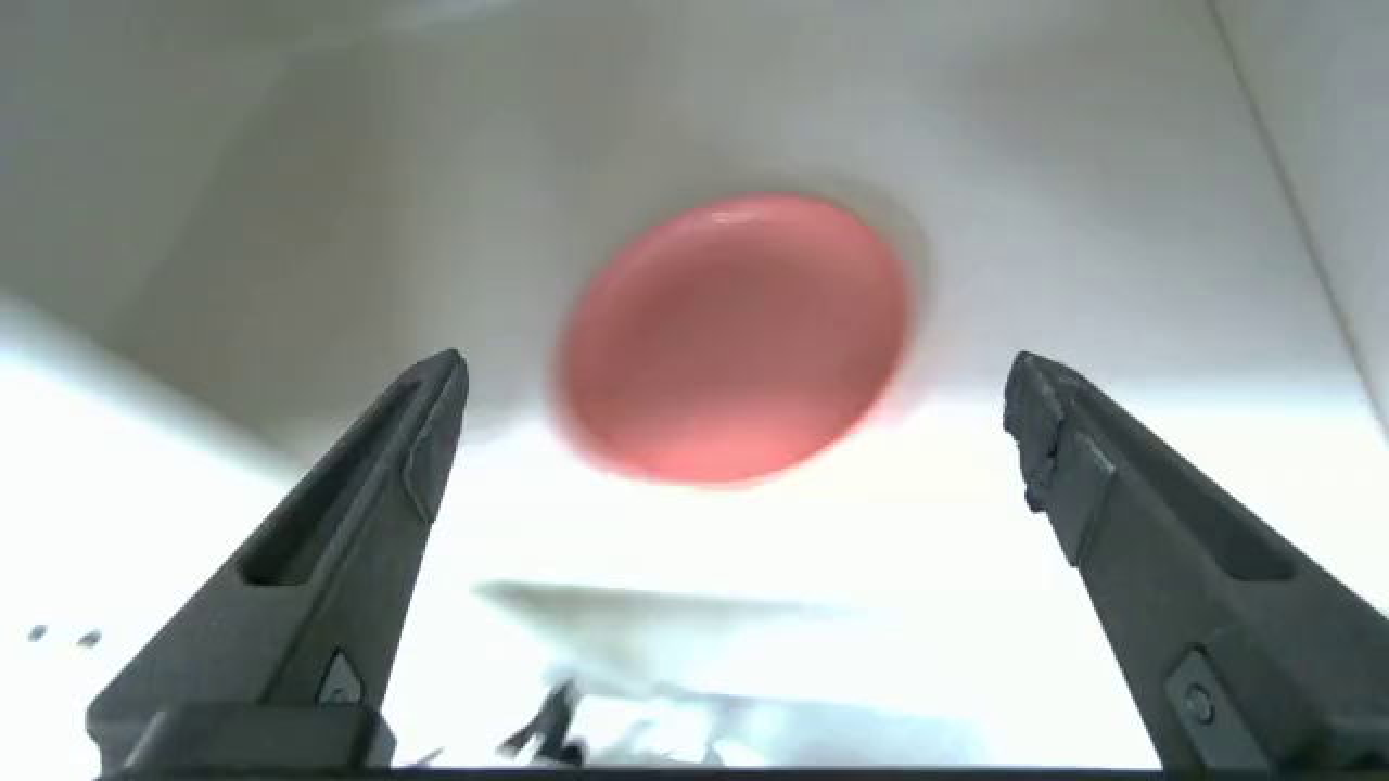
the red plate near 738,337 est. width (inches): 6.5
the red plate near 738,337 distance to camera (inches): 13.0
